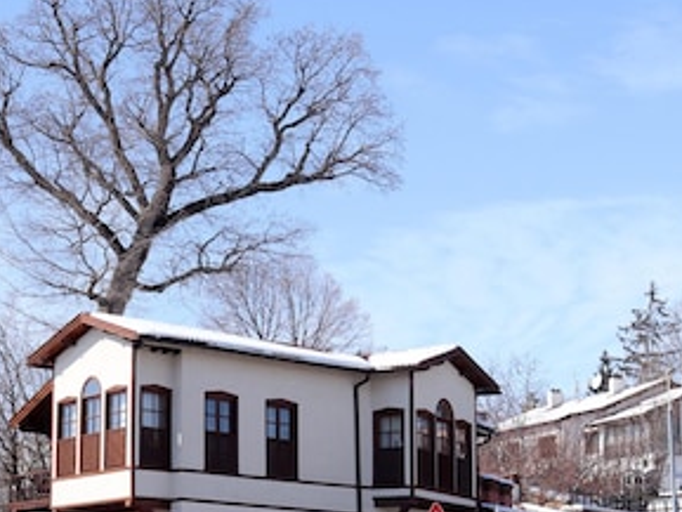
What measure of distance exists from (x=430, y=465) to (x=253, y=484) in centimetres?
511

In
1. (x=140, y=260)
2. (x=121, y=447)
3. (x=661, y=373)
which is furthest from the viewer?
(x=661, y=373)

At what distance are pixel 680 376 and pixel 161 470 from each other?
45135mm

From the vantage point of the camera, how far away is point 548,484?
66.0 m

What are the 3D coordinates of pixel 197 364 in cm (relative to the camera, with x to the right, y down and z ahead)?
(-326, 246, 3654)

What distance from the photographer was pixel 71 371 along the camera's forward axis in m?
38.2

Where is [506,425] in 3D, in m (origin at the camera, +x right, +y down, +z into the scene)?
(7.52, 7.77, 74.76)

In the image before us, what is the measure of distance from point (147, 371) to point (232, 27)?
14.7 m

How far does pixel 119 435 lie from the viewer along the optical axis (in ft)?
118

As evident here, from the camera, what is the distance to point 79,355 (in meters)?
38.0

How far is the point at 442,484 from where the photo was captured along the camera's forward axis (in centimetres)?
4019

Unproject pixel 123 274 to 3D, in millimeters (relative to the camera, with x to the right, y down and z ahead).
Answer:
(-6298, 541, 46766)

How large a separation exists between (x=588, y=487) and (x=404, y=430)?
29879 mm

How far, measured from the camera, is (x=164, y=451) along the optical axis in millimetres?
35859

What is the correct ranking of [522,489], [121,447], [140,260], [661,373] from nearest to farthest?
[121,447] → [140,260] → [522,489] → [661,373]

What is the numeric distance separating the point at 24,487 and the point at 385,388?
47.9ft

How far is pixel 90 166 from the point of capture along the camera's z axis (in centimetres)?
4732

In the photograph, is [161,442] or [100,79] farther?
[100,79]

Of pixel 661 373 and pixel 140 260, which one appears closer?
pixel 140 260

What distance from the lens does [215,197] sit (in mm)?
47910

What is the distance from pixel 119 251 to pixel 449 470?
41.2 feet

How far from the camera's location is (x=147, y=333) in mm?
35542
